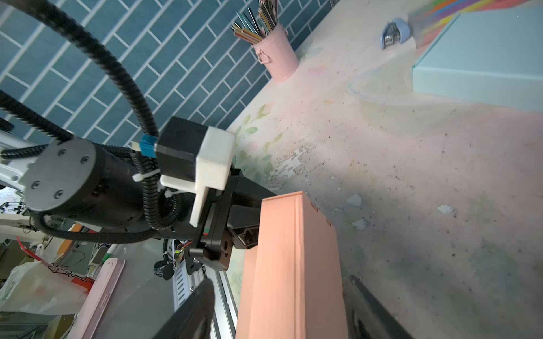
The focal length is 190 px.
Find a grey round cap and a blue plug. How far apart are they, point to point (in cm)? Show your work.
Grey round cap: at (58, 170), depth ~ 14.3 cm
Blue plug: at (146, 146), depth ~ 13.1 cm
Offset in the image plane ~ 7.4 cm
Depth offset = 14.3 - 13.1 = 1.2 cm
Total distance = sqrt(offset in the image plane**2 + depth offset**2) = sqrt(7.4**2 + 1.2**2) = 7.5 cm
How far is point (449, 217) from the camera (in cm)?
21.7
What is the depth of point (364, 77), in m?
0.396
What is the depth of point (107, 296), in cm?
53.3
